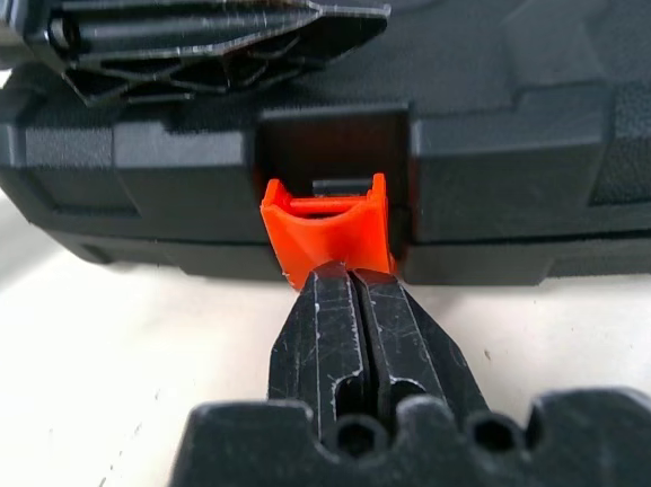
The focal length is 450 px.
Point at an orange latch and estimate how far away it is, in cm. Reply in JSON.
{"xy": [325, 223], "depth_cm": 10.7}
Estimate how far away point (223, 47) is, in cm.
9.3
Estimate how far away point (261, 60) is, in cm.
9.9
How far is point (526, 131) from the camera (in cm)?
8.9
